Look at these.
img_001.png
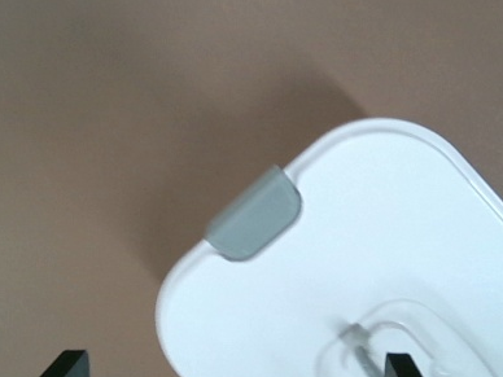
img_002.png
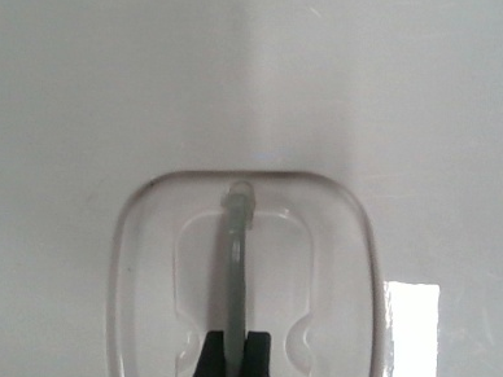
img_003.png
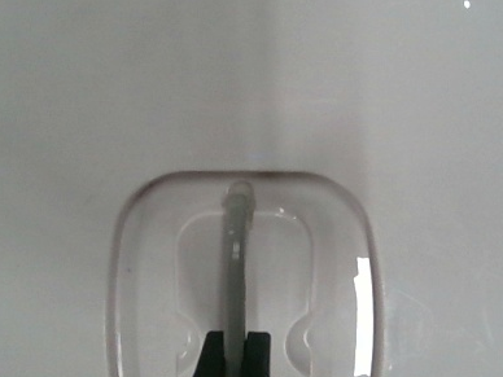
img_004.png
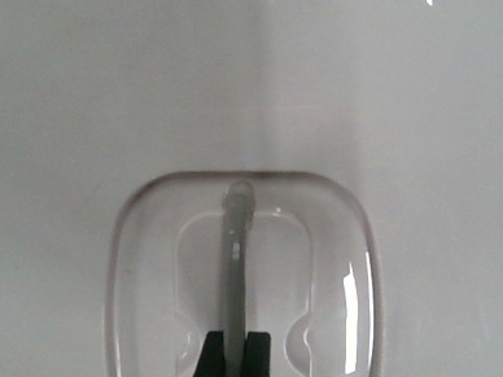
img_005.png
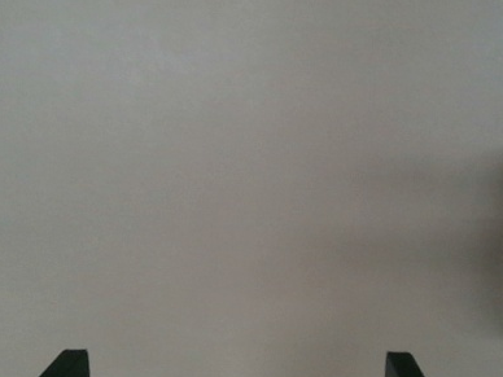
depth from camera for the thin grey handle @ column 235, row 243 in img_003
179 millimeters.
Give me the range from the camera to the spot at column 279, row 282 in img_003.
188 millimeters.
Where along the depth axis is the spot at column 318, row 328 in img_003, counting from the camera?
189 millimeters.
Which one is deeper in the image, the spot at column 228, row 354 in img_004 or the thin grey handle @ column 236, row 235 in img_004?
The thin grey handle @ column 236, row 235 in img_004.
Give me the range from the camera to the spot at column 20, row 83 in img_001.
491 millimeters.
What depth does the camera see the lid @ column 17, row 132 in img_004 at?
179 millimeters.
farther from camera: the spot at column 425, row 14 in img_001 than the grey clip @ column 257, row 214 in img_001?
Yes.
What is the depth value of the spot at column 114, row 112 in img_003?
180 millimeters.
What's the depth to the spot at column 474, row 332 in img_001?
308 millimeters.
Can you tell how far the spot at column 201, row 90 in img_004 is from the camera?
174 millimeters.
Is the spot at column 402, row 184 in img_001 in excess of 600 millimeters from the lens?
No.
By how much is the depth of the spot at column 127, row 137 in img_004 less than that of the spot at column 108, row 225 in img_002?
72 millimeters.
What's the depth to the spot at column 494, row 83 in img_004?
170 millimeters.
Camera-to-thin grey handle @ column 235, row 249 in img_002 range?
206 millimeters.
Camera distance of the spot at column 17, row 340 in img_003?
193 millimeters.
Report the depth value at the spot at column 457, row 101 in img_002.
217 millimeters.
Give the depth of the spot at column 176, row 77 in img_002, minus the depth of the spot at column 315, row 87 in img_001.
-214 millimeters.
